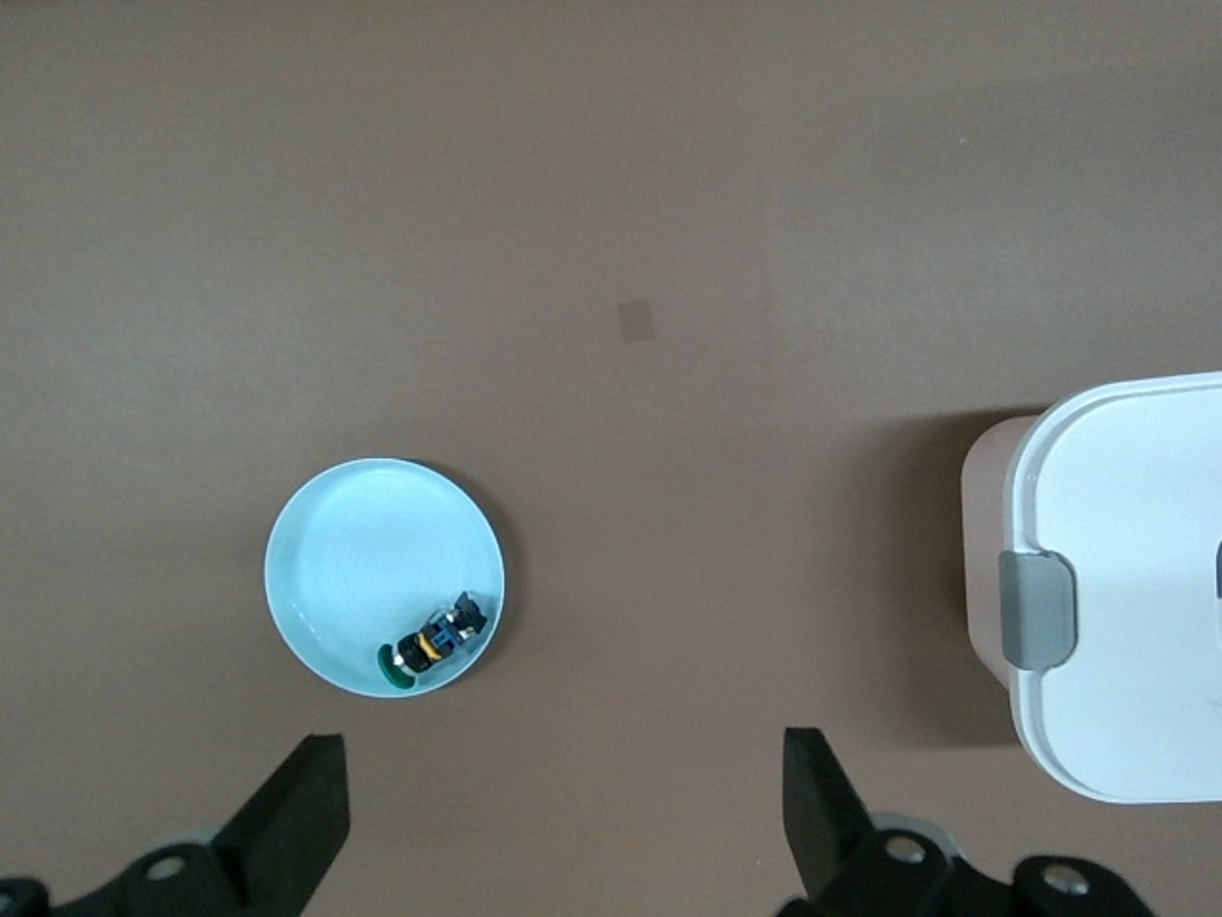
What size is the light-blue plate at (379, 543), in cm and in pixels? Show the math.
True size: about 18.2 cm
Edges: (383, 459), (383, 696)
Size in the image = 696 - 459 = 237 px
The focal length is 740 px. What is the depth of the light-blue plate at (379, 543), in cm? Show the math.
Depth = focal length * true size / size in the image = 740 * 18.2 / 237 = 56.8 cm
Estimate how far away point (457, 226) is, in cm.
54.8
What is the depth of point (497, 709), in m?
0.581
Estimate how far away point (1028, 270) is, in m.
0.528
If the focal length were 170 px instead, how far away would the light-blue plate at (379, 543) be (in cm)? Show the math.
Depth = focal length * true size / size in the image = 170 * 18.2 / 237 = 13.1 cm
